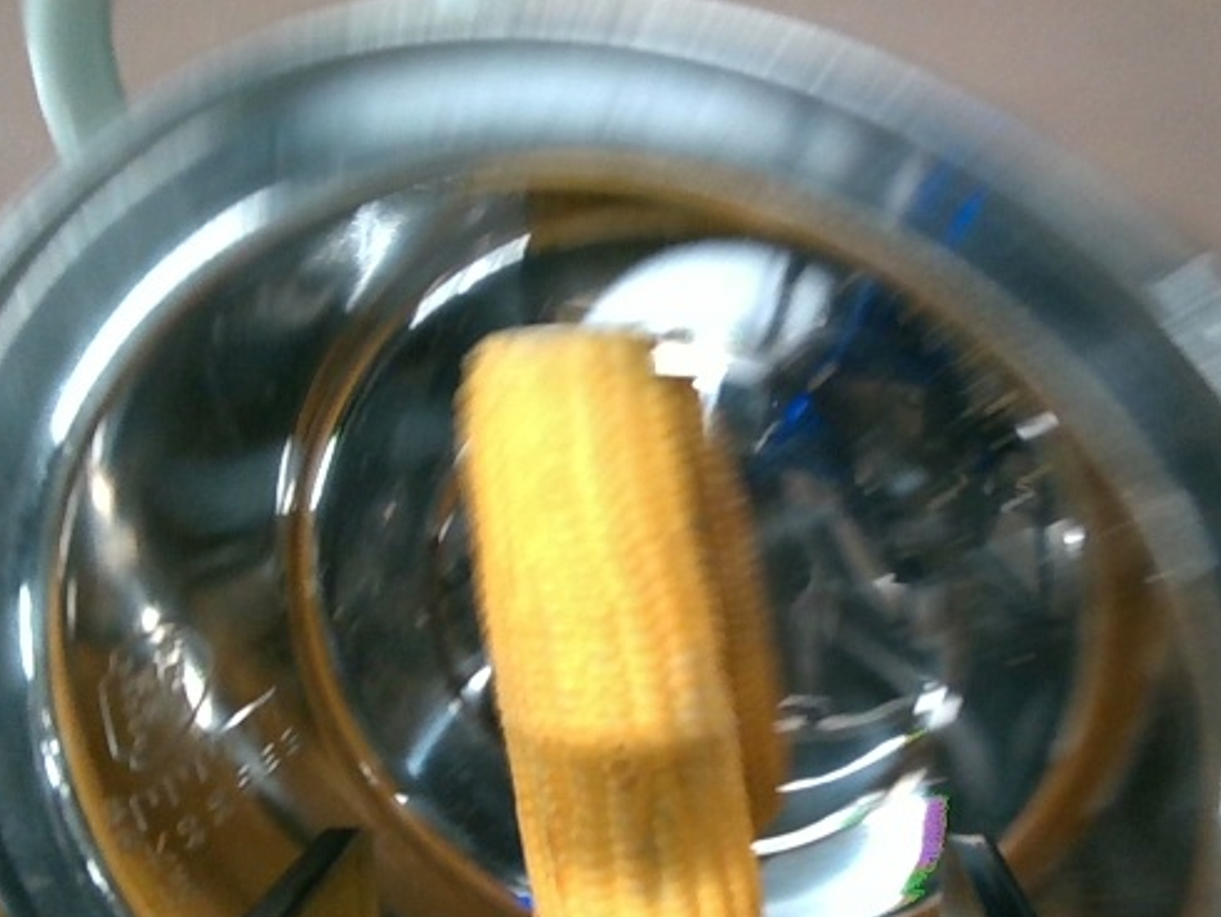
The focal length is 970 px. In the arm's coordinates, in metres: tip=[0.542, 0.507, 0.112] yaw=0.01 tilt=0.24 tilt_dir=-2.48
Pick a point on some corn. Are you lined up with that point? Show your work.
Corn: at (611, 701)
Where the gripper would land: (673, 844)
Error right in the picture ~ -0.010 m
Error up in the picture ~ 0.027 m
Picture right, in the arm's axes = (cos(yaw), sin(yaw)) = (cos(0.01), sin(0.01)) = (1.000, 0.010)
Picture up, in the arm's axes = (-sin(yaw), cos(yaw)) = (-0.010, 1.000)
Move = error right * picture right + error up * picture up = -0.010 * (1.000, 0.010) + 0.027 * (-0.010, 1.000) = (-0.010, 0.027) m
New position = tip + move = (0.542, 0.507) + (-0.010, 0.027) = (0.532, 0.534) m
Length of the move = sqrt((-0.010)**2 + 0.027**2) = 0.029 m
Lined up (within 0.02 m)? 0.029 >= 0.02, so no
